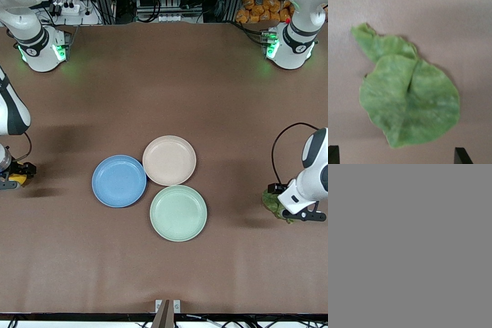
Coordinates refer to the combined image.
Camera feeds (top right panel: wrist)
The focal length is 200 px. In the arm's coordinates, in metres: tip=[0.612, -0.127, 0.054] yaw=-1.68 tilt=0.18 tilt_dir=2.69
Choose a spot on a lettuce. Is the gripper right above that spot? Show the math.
Lettuce: pixel (408, 98)
Going straight down, the gripper lands at: (403, 124)
Gap right in the image ≈ 0.007 m
Gap up in the image ≈ 0.032 m
Image right, in the arm's axes = (cos(yaw), sin(yaw)) = (cos(-1.68), sin(-1.68)) = (-0.109, -0.994)
Image up, in the arm's axes = (-sin(yaw), cos(yaw)) = (0.994, -0.109)
Move = gap right × image right + gap up × image up = 0.007 × (-0.109, -0.994) + 0.032 × (0.994, -0.109) = (0.031, -0.010) m
Goal = tip + move = (0.612, -0.127) + (0.031, -0.010) = (0.643, -0.137) m
Distance to move = √(0.031² + (-0.010)²) = 0.033 m
Lined up (within 0.02 m)? 0.033 ≥ 0.02, so no
